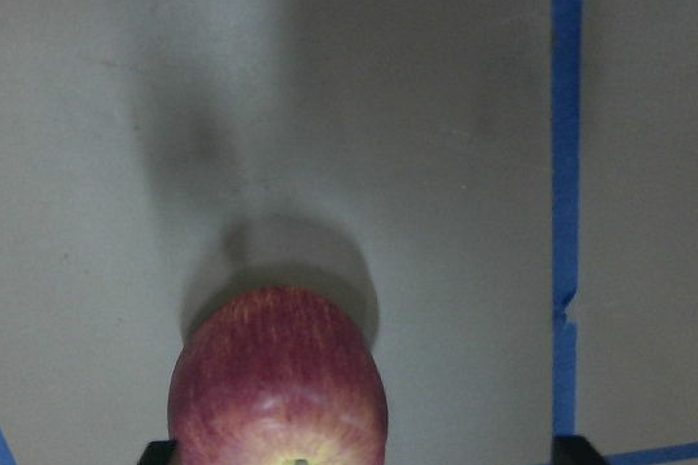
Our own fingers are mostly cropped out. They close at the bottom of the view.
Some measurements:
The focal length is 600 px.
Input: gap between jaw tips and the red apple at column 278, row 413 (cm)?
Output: 3.1 centimetres
